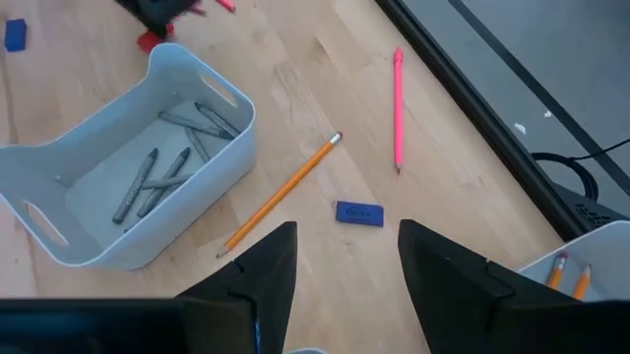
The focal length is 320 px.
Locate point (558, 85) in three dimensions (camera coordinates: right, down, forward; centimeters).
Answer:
(118.4, -45.5, 153.3)

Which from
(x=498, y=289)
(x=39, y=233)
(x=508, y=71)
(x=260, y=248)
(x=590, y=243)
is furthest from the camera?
(x=508, y=71)

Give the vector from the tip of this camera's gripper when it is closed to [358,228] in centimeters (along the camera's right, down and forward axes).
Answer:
(3.3, 3.3, 21.8)

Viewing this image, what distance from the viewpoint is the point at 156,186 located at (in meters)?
0.326

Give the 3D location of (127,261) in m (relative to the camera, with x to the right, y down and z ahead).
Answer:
(-0.160, 0.070, 0.267)

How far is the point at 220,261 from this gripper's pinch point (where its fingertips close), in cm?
23.2

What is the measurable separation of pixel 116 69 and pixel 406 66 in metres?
0.371

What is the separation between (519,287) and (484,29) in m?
1.987

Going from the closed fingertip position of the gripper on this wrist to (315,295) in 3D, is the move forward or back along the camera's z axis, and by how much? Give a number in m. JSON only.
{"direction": "forward", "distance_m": 0.190}

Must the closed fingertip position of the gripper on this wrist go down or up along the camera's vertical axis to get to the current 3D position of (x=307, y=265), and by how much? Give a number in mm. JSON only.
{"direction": "down", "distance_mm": 67}

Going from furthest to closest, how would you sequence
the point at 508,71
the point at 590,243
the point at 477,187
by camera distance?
the point at 508,71 > the point at 477,187 > the point at 590,243

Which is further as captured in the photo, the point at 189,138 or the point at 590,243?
the point at 189,138

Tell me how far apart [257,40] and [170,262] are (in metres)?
0.299

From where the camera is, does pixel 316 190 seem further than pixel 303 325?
Yes

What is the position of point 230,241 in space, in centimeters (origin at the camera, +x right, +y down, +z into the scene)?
(-8.4, 6.2, 31.3)

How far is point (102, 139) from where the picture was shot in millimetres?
324

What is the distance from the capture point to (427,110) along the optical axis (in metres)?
0.391

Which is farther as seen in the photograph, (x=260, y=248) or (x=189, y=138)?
(x=189, y=138)

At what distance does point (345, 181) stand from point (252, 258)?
0.911 feet

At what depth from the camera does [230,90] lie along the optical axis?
299 millimetres

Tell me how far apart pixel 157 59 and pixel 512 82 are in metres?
1.675

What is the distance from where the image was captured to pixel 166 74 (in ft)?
1.097

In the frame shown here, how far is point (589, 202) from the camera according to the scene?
65.3cm

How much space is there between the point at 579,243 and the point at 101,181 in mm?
471

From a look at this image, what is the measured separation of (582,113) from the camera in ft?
4.812

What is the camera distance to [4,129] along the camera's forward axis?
0.355 meters

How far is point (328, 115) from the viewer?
38.2cm
